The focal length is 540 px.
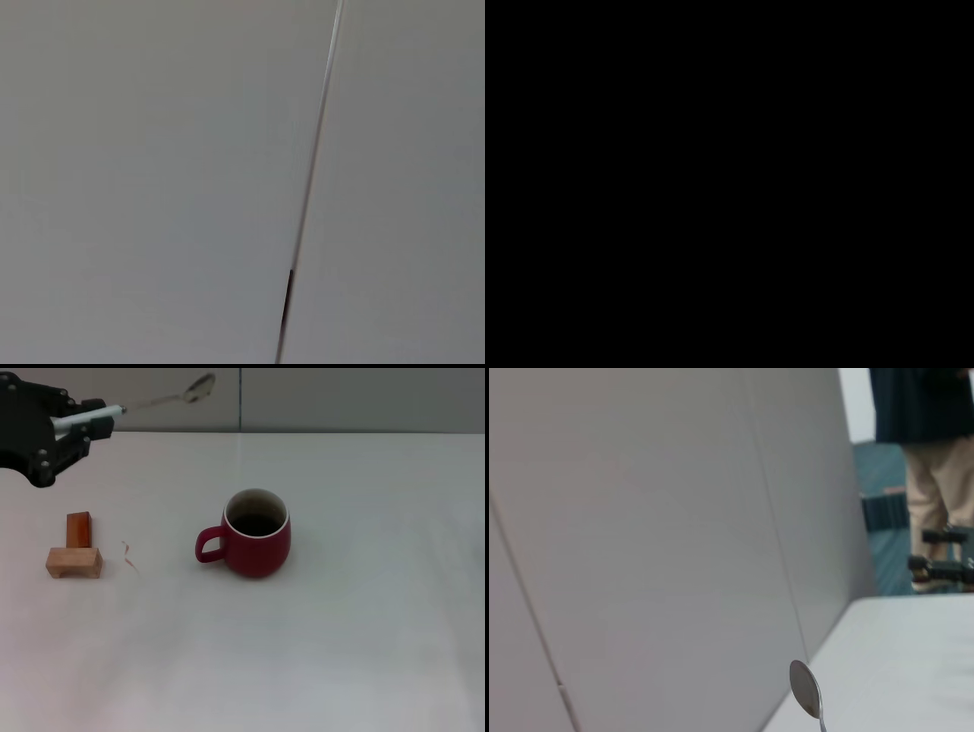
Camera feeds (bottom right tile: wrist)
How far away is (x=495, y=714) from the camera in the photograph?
382 mm

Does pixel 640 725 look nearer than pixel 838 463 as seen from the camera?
Yes

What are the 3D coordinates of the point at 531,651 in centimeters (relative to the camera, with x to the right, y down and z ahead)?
(-15.5, 7.9, 41.3)

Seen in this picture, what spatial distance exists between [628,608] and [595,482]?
0.122 meters

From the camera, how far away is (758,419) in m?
0.775

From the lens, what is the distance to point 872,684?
66.8cm

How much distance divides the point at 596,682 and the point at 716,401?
382mm

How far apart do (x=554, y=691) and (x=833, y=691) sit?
372 mm

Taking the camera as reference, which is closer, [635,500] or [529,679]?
[529,679]

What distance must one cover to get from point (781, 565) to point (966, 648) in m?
0.268

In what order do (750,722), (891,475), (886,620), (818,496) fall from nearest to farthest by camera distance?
1. (750,722)
2. (886,620)
3. (818,496)
4. (891,475)

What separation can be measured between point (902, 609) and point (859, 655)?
0.446 ft

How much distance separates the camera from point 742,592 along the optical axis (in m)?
0.702

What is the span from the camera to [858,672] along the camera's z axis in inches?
27.63

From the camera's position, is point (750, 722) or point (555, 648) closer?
point (555, 648)

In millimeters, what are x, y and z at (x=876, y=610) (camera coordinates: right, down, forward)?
(227, 96, 851)

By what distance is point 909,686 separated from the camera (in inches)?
25.37

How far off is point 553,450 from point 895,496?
7.888 feet

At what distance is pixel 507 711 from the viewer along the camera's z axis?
390mm

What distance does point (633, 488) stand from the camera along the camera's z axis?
0.530 m

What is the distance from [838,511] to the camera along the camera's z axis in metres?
1.037

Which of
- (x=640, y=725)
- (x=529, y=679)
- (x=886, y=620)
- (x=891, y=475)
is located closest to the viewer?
(x=529, y=679)

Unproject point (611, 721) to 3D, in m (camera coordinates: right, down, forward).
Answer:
(-0.109, 0.155, 0.483)
